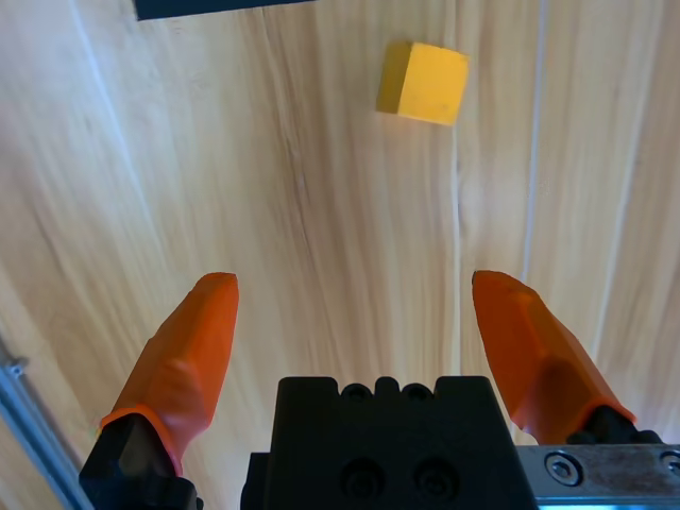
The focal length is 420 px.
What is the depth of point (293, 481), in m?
0.064
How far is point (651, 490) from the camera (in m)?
0.072
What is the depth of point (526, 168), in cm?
32.7
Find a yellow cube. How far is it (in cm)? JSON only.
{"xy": [423, 84], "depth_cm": 24.0}
